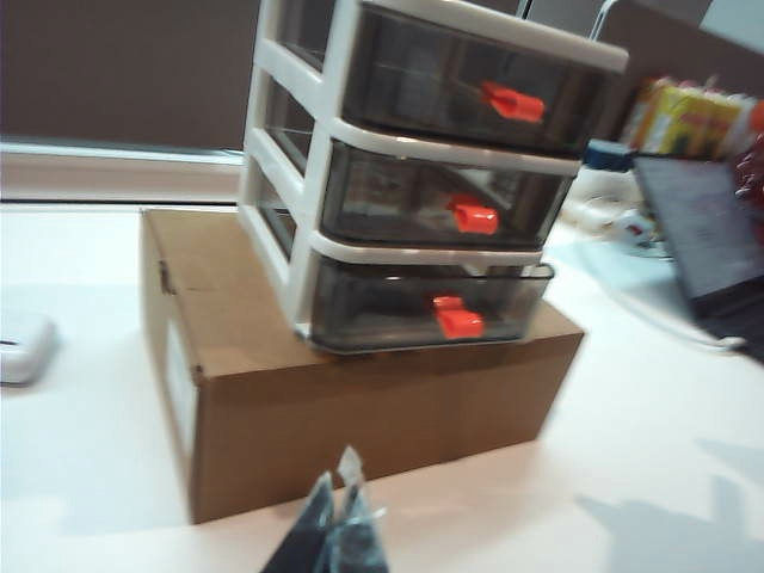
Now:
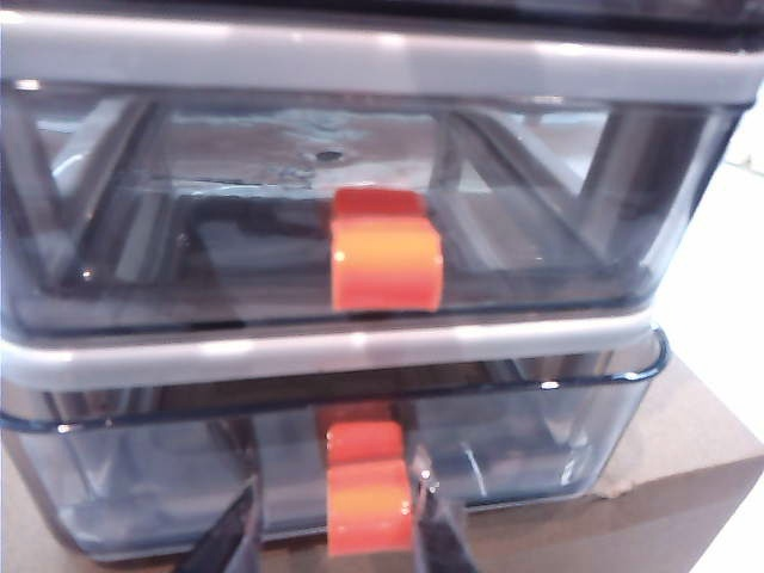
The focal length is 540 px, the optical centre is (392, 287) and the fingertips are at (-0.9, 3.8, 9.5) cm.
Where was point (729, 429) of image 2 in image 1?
[567, 322]
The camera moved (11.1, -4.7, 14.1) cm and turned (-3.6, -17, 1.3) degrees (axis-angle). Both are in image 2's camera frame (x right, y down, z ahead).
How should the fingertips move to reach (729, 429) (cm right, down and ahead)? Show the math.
Match in image 1: (567, 322)
Lens distortion: small
Corrected for the turn = (567, 322) rotated by (3.6, 17, -1.3) degrees = (769, 284)
Parallax in y = 284 - 429 = -145 px
Pixels from centre = 284 - 287 = -3 px
Depth = (focal length * move down - pixels from centre * move ahead) / parallax = (540 * (-4.7) - (-3) * 14.1) / (-145) = (-2538 - (-42.3)) / (-145) = -2495.7 / (-145) = 17.2 cm
Right of the camera = (x - centre x) * depth / focal length = (729 - 392) * 17.2 / 540 = 10.7 cm
Down from the camera = (y - centre y) * depth / focal length = (429 - 287) * 17.2 / 540 = 4.5 cm
Offset = (right, down, depth) - fingertips = (10.7, 4.5, 17.2) - (-0.9, 3.8, 9.5) = (11.6, 0.7, 7.7) cm
Between the fingers? no
